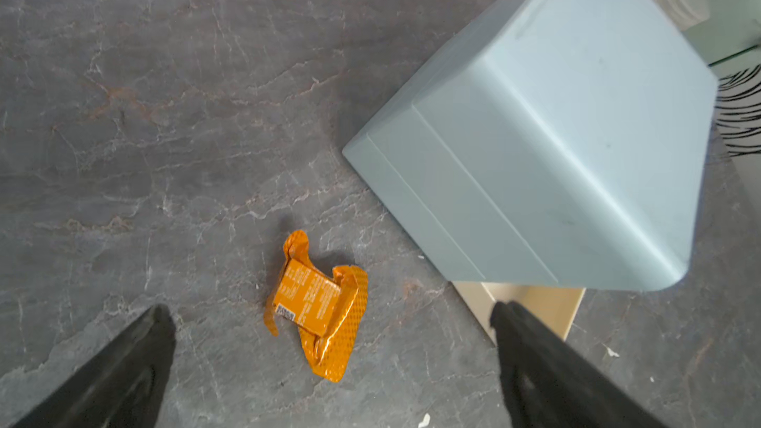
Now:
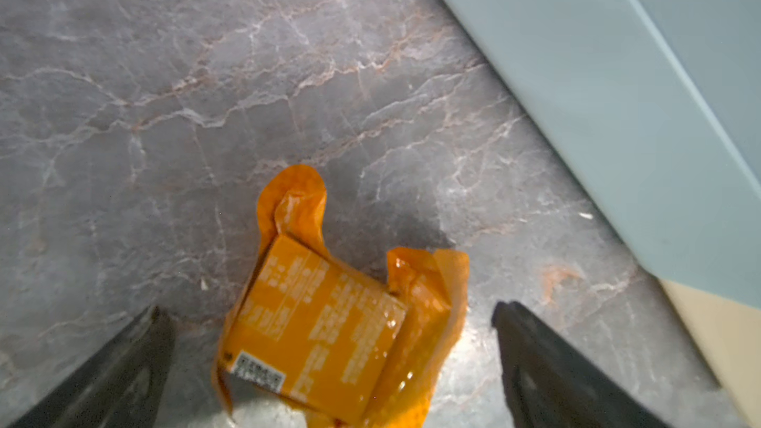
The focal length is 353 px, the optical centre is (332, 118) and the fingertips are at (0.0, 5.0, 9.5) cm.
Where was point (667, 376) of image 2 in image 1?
[468, 338]
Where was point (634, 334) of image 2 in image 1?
[449, 315]
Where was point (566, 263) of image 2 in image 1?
[413, 280]
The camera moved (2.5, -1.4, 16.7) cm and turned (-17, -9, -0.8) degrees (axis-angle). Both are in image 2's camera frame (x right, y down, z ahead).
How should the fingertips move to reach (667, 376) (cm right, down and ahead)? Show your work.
In image 1: (468, 338)
Lens distortion: small
Without the rotation = (468, 338) rotated by (17, 9, 0.8) degrees = (511, 224)
Disparity in x = 511 - 667 = -156 px
Pixels from centre = 511 - 332 = 179 px
Depth = (focal length * move right - pixels from centre * move ahead) / disparity = (353 * 2.5 - 179 * 16.7) / (-156) = (882.5 - 2989.3) / (-156) = -2106.8 / (-156) = 13.5 cm
Right of the camera ~ 12.9 cm
Down from the camera ~ 9.3 cm
Offset = (right, down, depth) - fingertips = (12.9, 9.3, 13.5) - (0.0, 5.0, 9.5) = (12.9, 4.3, 4.0) cm
Between the fingers? no
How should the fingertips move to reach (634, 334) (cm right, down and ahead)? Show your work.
In image 1: (449, 315)
Lens distortion: small
Without the rotation = (449, 315) rotated by (17, 9, 0.8) degrees = (495, 203)
Disparity in x = 495 - 634 = -139 px
Pixels from centre = 495 - 332 = 163 px
Depth = (focal length * move right - pixels from centre * move ahead) / disparity = (353 * 2.5 - 163 * 16.7) / (-139) = (882.5 - 2722.1) / (-139) = -1839.6 / (-139) = 13.2 cm
Right of the camera ~ 11.3 cm
Down from the camera ~ 7.6 cm
Offset = (right, down, depth) - fingertips = (11.3, 7.6, 13.2) - (0.0, 5.0, 9.5) = (11.3, 2.6, 3.7) cm
Between the fingers? no
